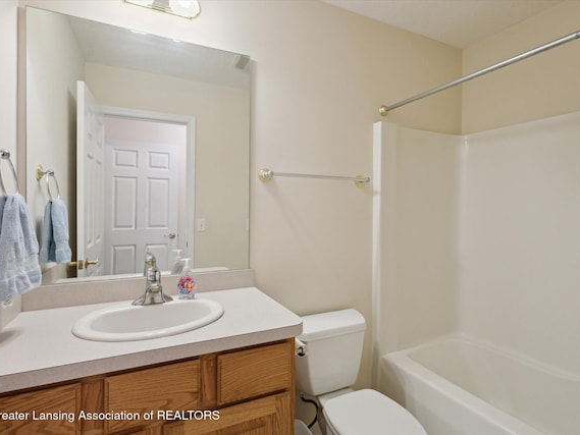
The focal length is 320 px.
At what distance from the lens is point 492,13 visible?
190 centimetres

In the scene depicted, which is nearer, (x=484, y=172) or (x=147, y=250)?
(x=147, y=250)

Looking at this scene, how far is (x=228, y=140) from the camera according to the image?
5.11 ft

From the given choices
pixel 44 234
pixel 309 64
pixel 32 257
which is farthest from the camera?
pixel 309 64

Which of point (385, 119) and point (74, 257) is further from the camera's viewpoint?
point (385, 119)

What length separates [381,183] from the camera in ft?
6.27

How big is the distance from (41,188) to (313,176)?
1206mm

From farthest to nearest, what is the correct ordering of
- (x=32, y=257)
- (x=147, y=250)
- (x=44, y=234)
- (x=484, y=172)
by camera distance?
1. (x=484, y=172)
2. (x=147, y=250)
3. (x=44, y=234)
4. (x=32, y=257)

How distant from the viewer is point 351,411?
4.46 feet

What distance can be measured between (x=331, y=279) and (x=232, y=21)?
4.68ft

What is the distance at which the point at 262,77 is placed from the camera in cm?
161

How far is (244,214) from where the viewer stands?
5.16ft

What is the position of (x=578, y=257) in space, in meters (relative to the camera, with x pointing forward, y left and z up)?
(1.69, -1.49, -0.21)

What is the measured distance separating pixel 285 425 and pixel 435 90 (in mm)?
1684

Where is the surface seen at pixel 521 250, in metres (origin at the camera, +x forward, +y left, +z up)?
(1.94, -1.37, -0.19)

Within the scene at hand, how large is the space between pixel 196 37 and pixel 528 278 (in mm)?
2216

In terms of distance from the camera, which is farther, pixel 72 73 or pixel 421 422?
pixel 421 422

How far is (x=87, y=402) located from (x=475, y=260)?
88.2 inches

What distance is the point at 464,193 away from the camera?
2249 mm

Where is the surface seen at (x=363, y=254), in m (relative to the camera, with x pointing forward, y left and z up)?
(1.93, -0.44, -0.22)

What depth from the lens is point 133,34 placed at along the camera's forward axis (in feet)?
4.42

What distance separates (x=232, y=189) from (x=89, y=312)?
782mm

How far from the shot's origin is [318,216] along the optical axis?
178 centimetres
